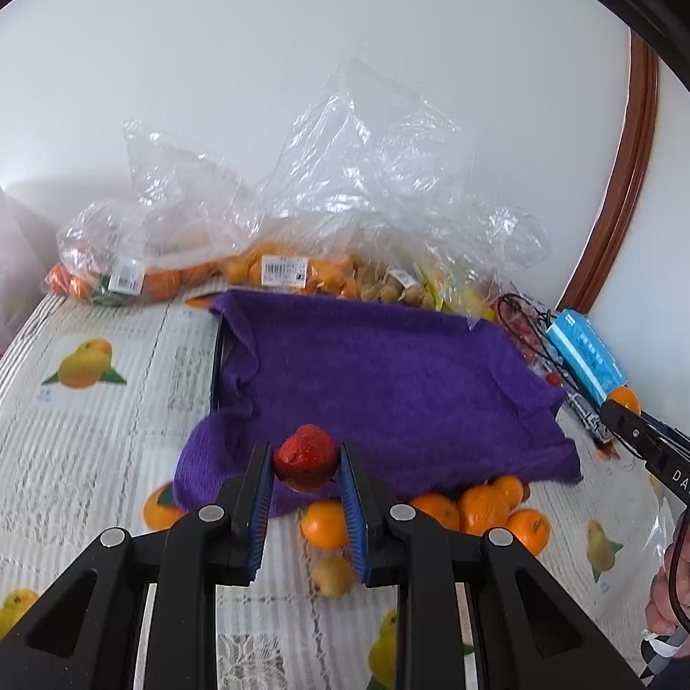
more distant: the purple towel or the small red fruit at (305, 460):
purple towel
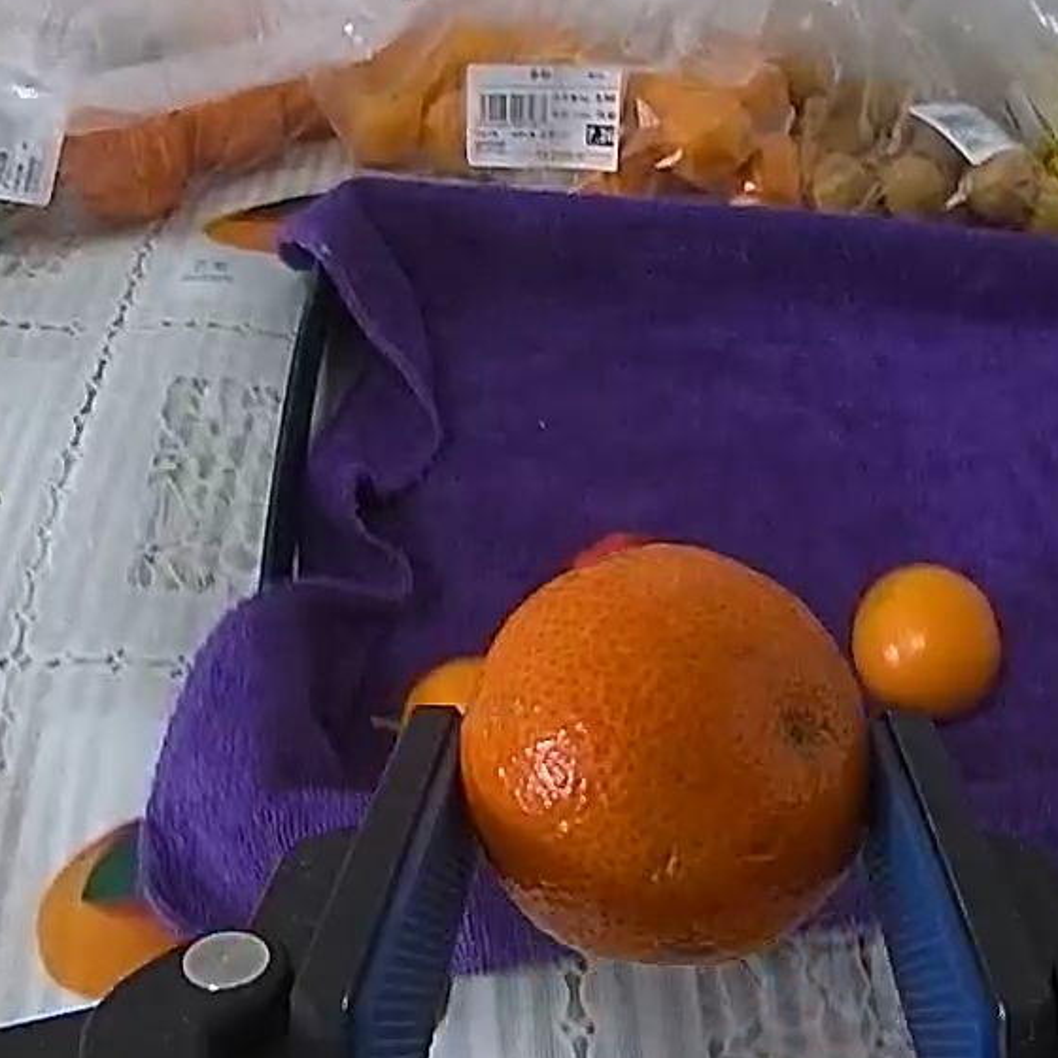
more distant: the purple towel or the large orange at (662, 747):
purple towel
